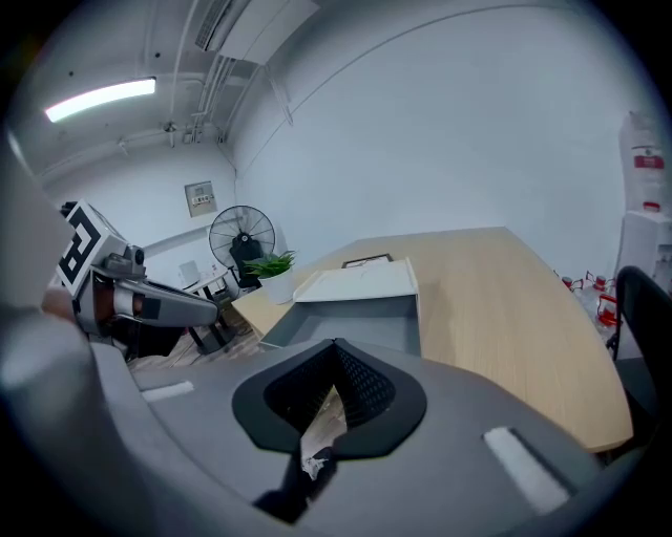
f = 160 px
Which is nearer in depth, the surface at <387, 148> or the drawer located at <357, 326>?
Answer: Comparing the surface at <387, 148> and the drawer located at <357, 326>, the smaller distance from the camera belongs to the drawer located at <357, 326>.
Please compare the surface at <247, 168> and the surface at <214, 275> and say which is nearer to the camera.
Answer: Between the surface at <214, 275> and the surface at <247, 168>, the nearer to the camera turns out to be the surface at <214, 275>.
Find the real distance, not the image one, between the drawer located at <357, 326> and the surface at <214, 275>.
Answer: The estimated distance from the surface at <214, 275> to the drawer located at <357, 326> is 1.81 m.
Along the viewing direction, how far away is the surface at <212, 238>?
Answer: Seen from the camera, the surface at <212, 238> lies at a depth of 1.51 m.
The surface at <308, 160> and the surface at <299, 254>: which one is nearer to the camera?
Answer: Depth-wise, of the surface at <308, 160> and the surface at <299, 254>, the nearer is the surface at <308, 160>.
Find the depth of the surface at <251, 319>.
Answer: The camera is separated from the surface at <251, 319> by 0.42 m.
